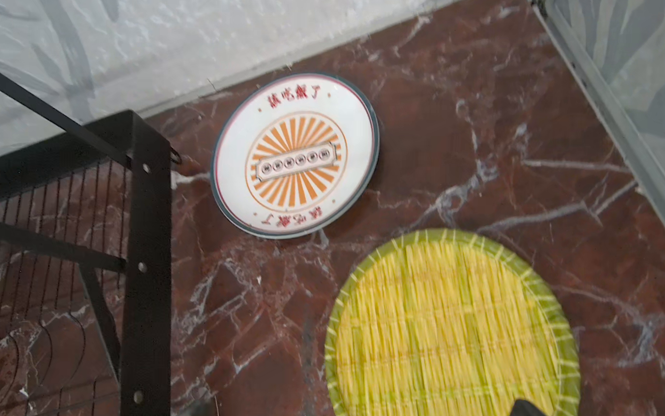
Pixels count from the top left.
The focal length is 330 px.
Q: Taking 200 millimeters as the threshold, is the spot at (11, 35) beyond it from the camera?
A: Yes.
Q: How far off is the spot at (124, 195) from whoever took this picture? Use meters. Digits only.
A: 0.408
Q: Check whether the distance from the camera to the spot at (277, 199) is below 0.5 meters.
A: Yes.
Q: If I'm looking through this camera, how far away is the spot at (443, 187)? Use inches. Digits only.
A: 11.9
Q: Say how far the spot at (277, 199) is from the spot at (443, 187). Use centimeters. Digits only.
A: 16.7
